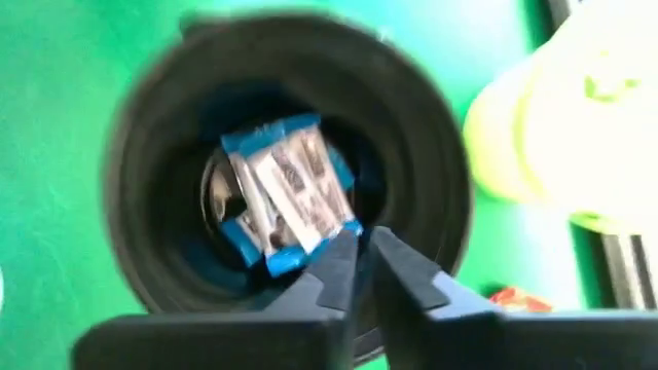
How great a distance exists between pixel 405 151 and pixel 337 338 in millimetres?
156

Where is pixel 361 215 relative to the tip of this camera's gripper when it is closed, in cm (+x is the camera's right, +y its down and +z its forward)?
(0.7, 0.2, 12.3)

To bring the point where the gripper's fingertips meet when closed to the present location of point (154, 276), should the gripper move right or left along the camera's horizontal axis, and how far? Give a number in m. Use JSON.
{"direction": "left", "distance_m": 0.079}

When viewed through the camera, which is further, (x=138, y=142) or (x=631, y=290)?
(x=631, y=290)

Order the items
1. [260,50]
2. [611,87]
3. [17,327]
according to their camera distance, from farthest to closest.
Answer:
1. [611,87]
2. [17,327]
3. [260,50]

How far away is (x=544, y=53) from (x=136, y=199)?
0.235 m

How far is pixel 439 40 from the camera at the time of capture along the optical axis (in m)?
0.285

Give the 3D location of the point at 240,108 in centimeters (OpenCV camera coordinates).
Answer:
(-5.7, -4.5, 19.6)

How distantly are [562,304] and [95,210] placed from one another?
15.07 inches

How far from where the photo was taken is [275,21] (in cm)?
13.1

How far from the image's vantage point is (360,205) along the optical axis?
0.236 m

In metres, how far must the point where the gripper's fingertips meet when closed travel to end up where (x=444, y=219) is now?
0.065

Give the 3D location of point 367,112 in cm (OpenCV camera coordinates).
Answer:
(1.8, -4.1, 18.9)

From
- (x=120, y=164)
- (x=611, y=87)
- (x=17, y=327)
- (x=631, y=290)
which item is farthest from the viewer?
(x=631, y=290)

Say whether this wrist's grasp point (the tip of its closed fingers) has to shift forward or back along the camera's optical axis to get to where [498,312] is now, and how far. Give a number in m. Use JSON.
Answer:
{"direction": "back", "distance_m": 0.070}

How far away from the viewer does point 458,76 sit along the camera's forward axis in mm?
287

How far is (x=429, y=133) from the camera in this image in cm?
16.1

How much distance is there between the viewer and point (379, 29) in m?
0.270

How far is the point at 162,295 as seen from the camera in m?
0.122

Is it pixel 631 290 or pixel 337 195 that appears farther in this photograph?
pixel 631 290

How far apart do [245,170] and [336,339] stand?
0.624 ft

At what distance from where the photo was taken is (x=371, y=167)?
221mm

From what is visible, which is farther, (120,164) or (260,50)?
(260,50)

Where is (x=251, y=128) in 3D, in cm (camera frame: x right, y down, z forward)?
(-5.6, -3.7, 22.2)

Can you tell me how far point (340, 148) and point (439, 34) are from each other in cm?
14.1

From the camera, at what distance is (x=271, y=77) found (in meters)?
0.173

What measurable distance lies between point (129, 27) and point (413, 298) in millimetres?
253
